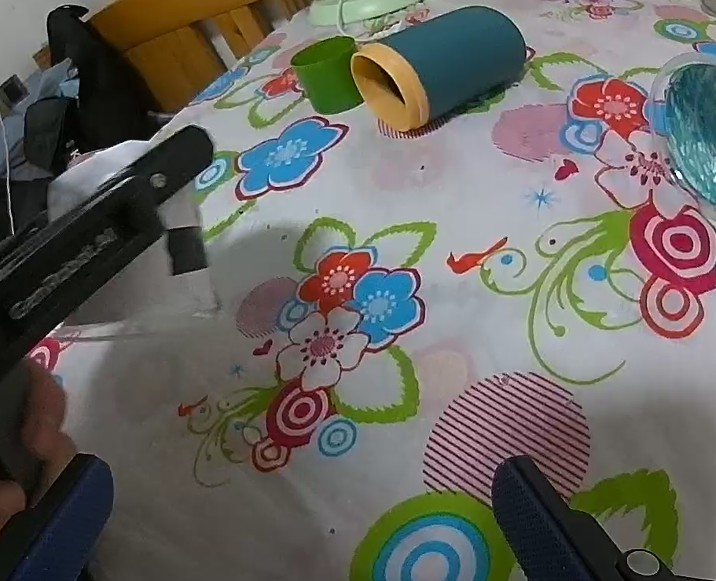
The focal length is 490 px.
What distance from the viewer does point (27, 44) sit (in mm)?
1019

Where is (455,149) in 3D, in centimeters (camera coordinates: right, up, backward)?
(5.9, 8.4, -27.7)

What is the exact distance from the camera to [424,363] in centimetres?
19.2

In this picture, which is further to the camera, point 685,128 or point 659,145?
point 659,145

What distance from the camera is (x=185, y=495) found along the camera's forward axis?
18.3 cm

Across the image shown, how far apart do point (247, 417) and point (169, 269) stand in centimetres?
8.2

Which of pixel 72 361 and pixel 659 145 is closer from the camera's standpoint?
pixel 659 145

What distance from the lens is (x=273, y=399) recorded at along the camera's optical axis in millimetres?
204

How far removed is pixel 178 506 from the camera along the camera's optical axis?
7.12 inches

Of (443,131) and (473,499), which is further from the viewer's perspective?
(443,131)

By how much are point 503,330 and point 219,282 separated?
0.159 meters

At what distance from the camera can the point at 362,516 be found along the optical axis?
15.8 centimetres

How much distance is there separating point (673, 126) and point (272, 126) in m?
0.297

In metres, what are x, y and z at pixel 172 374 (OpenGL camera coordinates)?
(-0.095, -0.042, -0.233)

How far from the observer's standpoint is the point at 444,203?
0.249 metres

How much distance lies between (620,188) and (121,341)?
291mm

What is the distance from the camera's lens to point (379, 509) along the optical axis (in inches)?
6.20

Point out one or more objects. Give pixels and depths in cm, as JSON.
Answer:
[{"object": "flowered tablecloth", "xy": [462, 338], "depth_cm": 19.3}]
